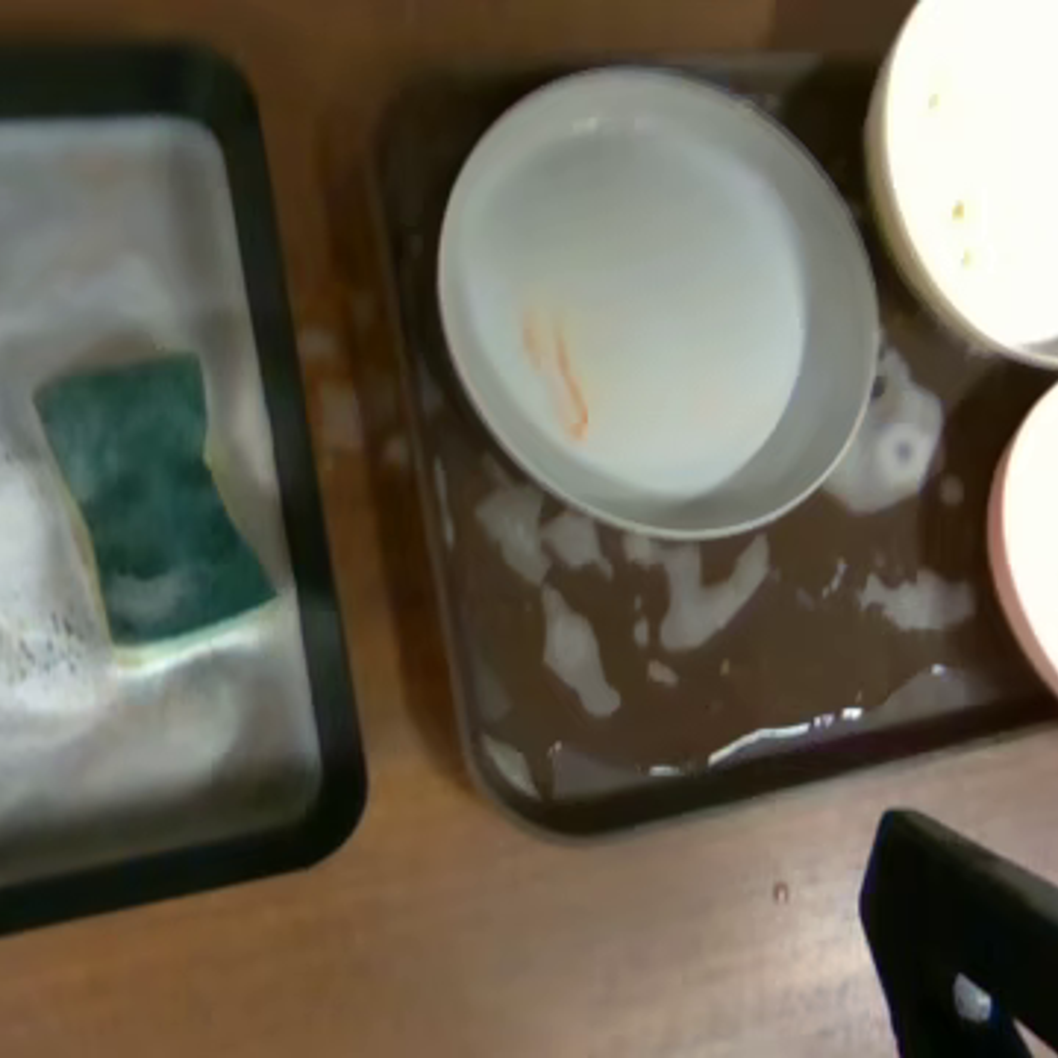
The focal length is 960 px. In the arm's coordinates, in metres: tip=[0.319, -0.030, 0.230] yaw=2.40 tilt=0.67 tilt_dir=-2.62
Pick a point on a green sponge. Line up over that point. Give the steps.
Green sponge: pixel (121, 412)
Spot straight below the gripper: (236, 746)
Gap right in the picture ≈ -0.041 m
Gap up in the picture ≈ 0.103 m
Picture right, in the arm's axes = (cos(yaw), sin(yaw)) = (cos(2.40), sin(2.40)) = (-0.737, 0.675)
Picture up, in the arm's axes = (-sin(yaw), cos(yaw)) = (-0.675, -0.737)
Move = gap right · picture right + gap up · picture up = -0.041 · (-0.737, 0.675) + 0.103 · (-0.675, -0.737) = (-0.039, -0.104) m
Target = tip + move = (0.319, -0.030) + (-0.039, -0.104) = (0.280, -0.134) m
Distance to move = √((-0.039)² + (-0.104)²) = 0.111 m
Lined up before the move (within 0.02 m)? 0.111 ≥ 0.02, so no
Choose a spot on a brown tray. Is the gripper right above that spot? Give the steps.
Brown tray: pixel (821, 692)
Spot straight below the gripper: (236, 746)
Gap right in the picture ≈ 0.230 m
Gap up in the picture ≈ 0.021 m
Picture right, in the arm's axes = (cos(yaw), sin(yaw)) = (cos(2.40), sin(2.40)) = (-0.737, 0.675)
Picture up, in the arm's axes = (-sin(yaw), cos(yaw)) = (-0.675, -0.737)
Move = gap right · picture right + gap up · picture up = 0.230 · (-0.737, 0.675) + 0.021 · (-0.675, -0.737) = (-0.184, 0.140) m
Target = tip + move = (0.319, -0.030) + (-0.184, 0.140) = (0.135, 0.110) m
Distance to move = √((-0.184)² + 0.140²) = 0.231 m
Lined up (within 0.02 m)? 0.231 ≥ 0.02, so no
